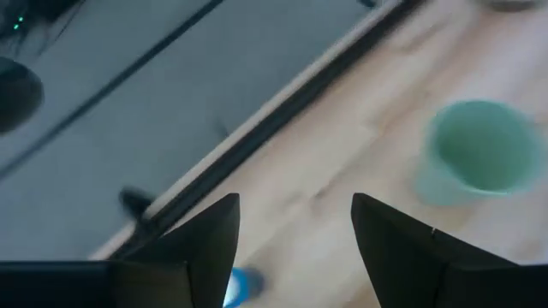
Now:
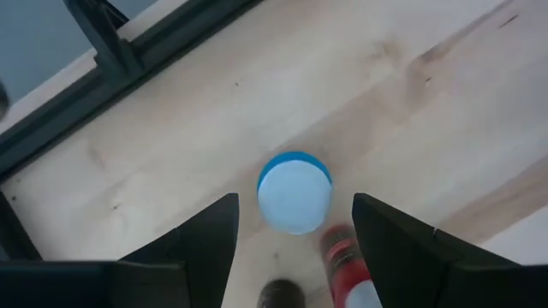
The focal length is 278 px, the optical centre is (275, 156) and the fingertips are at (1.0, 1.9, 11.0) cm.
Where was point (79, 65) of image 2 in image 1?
[119, 236]
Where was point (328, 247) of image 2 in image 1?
out of view
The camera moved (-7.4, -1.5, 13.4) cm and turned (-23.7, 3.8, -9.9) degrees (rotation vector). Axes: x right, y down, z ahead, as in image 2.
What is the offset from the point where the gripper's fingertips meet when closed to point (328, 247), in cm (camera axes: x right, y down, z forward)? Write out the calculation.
Match in image 1: out of view, so can't triangulate
Depth ~ 17.7 cm
Right of the camera = (x - centre x) * depth / focal length = (328 - 275) * 17.7 / 278 = 3.4 cm
Down from the camera = (y - centre y) * depth / focal length = (247 - 156) * 17.7 / 278 = 5.8 cm
Offset = (right, down, depth) - fingertips = (3.4, 5.8, 17.7) - (1.0, 1.9, 11.0) = (2.4, 3.9, 6.7) cm
Between the fingers? no
